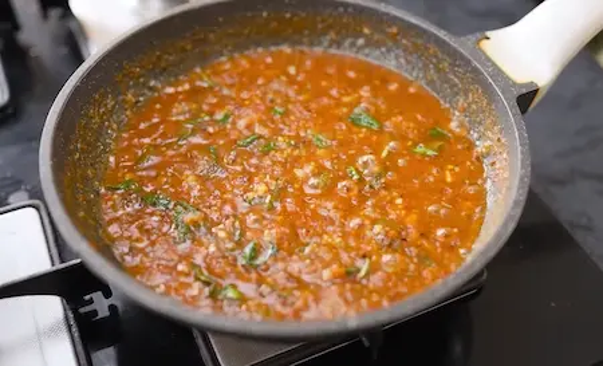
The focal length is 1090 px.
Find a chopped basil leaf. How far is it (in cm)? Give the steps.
Location: (181, 221)
Edges: (181, 201), (182, 241)
Size in the image = √((182 - 181)² + (241 - 201)²) = 40 px
Actual size ≈ 2.1 cm
Depth = focal length × actual size / size in the image = 1090 × 2.1 / 40 = 57.2 cm
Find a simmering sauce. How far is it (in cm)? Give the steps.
Location: (291, 188)
Edges: (101, 191), (484, 185)
Size in the image = √((484 - 101)² + (191 - 185)²) = 383 px
Actual size ≈ 20.6 cm
Depth = focal length × actual size / size in the image = 1090 × 20.6 / 383 = 58.6 cm
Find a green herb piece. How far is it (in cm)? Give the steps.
Location: (253, 254)
Edges: (241, 258), (276, 251)
Size in the image = √((276 - 241)² + (258 - 251)²) = 36 px
Actual size ≈ 1.8 cm
Depth = focal length × actual size / size in the image = 1090 × 1.8 / 36 = 54.5 cm
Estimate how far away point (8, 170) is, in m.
0.67
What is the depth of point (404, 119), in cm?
62.8
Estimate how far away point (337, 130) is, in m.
0.62
